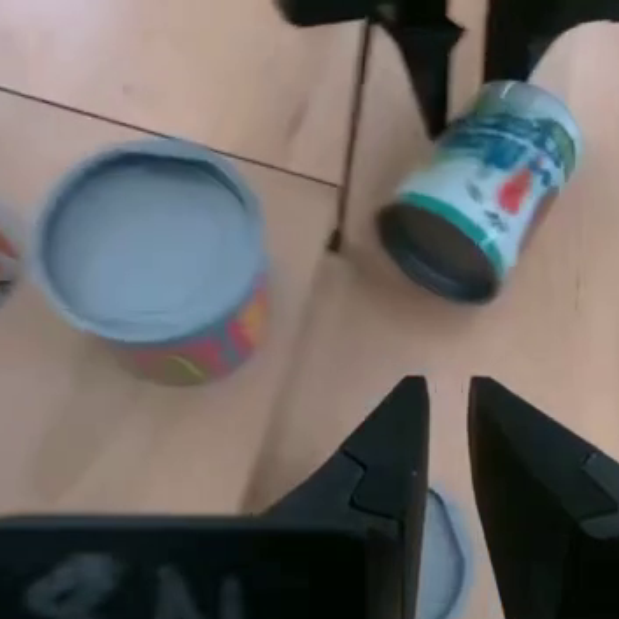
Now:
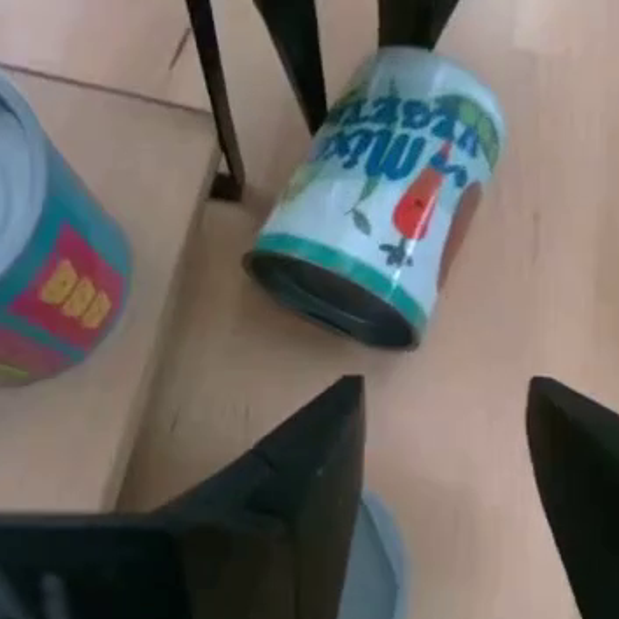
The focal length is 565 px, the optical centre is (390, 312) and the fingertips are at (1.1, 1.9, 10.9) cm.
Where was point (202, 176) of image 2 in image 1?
[326, 231]
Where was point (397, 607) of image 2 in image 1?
[462, 581]
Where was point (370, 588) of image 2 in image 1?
[442, 564]
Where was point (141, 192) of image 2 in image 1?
[283, 240]
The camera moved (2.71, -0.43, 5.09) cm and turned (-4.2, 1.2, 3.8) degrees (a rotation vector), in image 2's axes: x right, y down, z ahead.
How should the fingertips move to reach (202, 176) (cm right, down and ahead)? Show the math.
In image 1: (326, 231)
Lens distortion: small
With the camera's turn undone = (326, 231) rotated by (4.2, -1.2, -3.8) degrees = (306, 193)
Shift in x = 306 − 202 = 104 px
Pixels from centre = 306 − 390 = -84 px
Depth = (focal length × move right − pixels from centre × move ahead) / shift = (565 × 2.71 − (-84) × 5.09) / 104 = (1531.15 − (-427.56)) / 104 = 1958.71 / 104 = 18.8 cm
Right of the camera = (x − centre x) × depth / focal length = (202 − 390) × 18.8 / 565 = -6.3 cm
Down from the camera = (y − centre y) × depth / focal length = (176 − 312) × 18.8 / 565 = -4.5 cm
From the fingertips = (right, down, depth) − fingertips = (-6.3, -4.5, 18.8) − (1.1, 1.9, 10.9) = (-7.4, -6.4, 7.9) cm
Between the fingers? no
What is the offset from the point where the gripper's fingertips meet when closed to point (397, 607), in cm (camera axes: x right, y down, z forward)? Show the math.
In image 1: (462, 581)
Lens distortion: small
With the camera's turn undone = (462, 581) rotated by (4.2, -1.2, -3.8) degrees = (464, 526)
Shift in y = 526 − 607 = -81 px
Pixels from centre = 526 − 312 = 214 px
Depth = (focal length × move down − pixels from centre × move ahead) / shift = (565 × (-0.43) − 214 × 5.09) / (-81) = (-242.95 − 1089.26) / (-81) = -1332.21 / (-81) = 16.4 cm
Right of the camera = (x − centre x) × depth / focal length = (397 − 390) × 16.4 / 565 = 0.2 cm
Down from the camera = (y − centre y) × depth / focal length = (607 − 312) × 16.4 / 565 = 8.6 cm
From the fingertips = (right, down, depth) − fingertips = (0.2, 8.6, 16.4) − (1.1, 1.9, 10.9) = (-0.9, 6.7, 5.5) cm
Between the fingers? no
